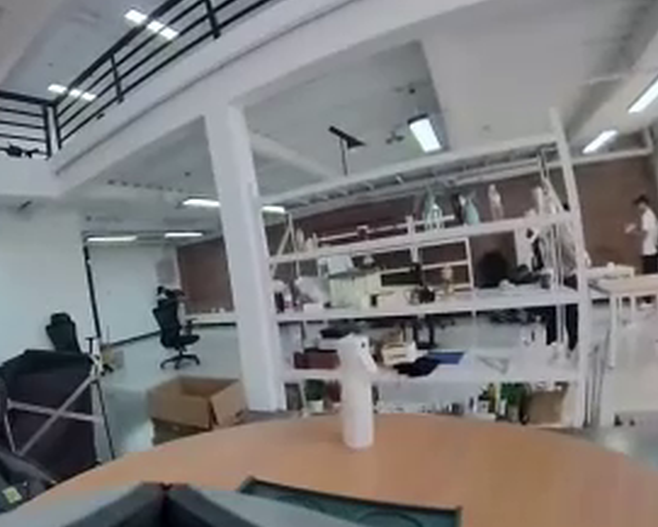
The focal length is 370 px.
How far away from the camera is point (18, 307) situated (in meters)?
3.438

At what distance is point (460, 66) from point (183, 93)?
2182 millimetres

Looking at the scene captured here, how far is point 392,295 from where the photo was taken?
2.410 meters

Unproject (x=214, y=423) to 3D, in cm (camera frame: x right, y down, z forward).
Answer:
(-66.7, 102.9, 214.4)

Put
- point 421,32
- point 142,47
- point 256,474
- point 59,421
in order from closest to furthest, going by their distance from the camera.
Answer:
point 256,474 → point 59,421 → point 421,32 → point 142,47

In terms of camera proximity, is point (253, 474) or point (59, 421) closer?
point (253, 474)

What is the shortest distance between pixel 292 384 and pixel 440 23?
2710 mm

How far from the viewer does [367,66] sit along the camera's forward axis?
3.049 m

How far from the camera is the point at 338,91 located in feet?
10.982

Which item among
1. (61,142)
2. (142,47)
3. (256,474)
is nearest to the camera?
(256,474)

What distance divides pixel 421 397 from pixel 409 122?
233.1 cm

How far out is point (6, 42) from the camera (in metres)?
3.576

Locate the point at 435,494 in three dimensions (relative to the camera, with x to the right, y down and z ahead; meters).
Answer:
(0.175, 0.317, 0.503)

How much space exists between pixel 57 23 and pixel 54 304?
388.7 centimetres

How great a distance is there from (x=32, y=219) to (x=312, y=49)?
4208 millimetres

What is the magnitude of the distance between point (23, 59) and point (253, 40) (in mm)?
4106

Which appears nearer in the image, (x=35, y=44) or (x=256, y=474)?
(x=256, y=474)

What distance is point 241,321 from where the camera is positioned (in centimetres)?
255.4

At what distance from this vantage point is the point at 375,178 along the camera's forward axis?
2363mm

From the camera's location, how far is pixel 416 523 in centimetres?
33.3

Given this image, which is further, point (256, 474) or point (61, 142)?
point (61, 142)

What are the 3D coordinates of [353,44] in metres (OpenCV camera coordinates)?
(0.222, -1.299, 2.182)

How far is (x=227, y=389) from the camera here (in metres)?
2.326
